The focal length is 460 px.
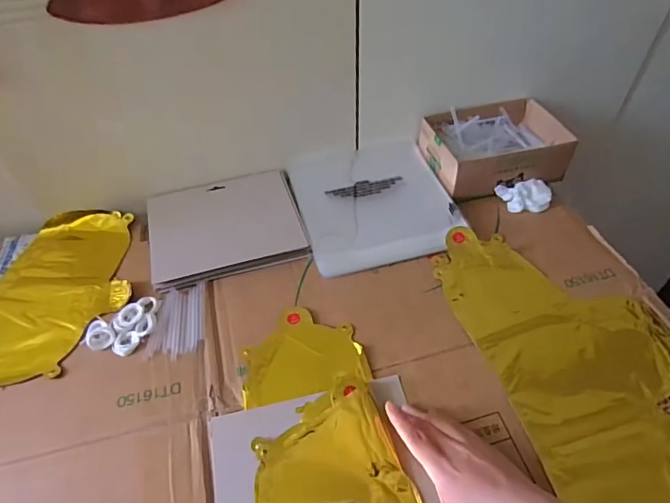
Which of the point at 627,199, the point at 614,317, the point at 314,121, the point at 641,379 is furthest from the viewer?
the point at 627,199

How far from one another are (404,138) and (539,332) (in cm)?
35.3

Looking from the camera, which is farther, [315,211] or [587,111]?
[587,111]

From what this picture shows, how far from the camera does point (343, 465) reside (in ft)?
1.34

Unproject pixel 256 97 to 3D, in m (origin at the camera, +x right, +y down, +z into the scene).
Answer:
(-0.119, -0.233, 0.691)

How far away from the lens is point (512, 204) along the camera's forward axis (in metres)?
0.63

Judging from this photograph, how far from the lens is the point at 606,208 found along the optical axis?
1255mm

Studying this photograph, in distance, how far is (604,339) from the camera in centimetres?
49.5

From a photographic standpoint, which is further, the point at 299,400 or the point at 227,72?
the point at 227,72

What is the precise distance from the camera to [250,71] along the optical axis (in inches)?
26.45

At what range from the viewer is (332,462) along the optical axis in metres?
0.41

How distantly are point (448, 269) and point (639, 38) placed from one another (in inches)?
18.99

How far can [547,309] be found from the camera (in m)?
0.52

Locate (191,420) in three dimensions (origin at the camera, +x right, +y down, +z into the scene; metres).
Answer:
(-0.142, 0.167, 0.449)

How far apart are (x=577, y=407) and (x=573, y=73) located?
553 mm

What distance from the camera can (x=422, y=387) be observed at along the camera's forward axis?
1.525ft

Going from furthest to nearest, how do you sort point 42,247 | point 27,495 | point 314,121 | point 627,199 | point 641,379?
1. point 627,199
2. point 314,121
3. point 42,247
4. point 641,379
5. point 27,495

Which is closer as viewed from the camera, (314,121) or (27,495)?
(27,495)

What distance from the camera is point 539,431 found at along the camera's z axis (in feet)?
1.42

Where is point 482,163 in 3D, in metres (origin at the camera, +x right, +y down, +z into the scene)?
(0.201, -0.119, 0.618)

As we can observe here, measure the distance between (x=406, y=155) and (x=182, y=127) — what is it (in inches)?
13.40

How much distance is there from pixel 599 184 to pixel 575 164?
8.2cm

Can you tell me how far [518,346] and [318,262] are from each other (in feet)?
0.81
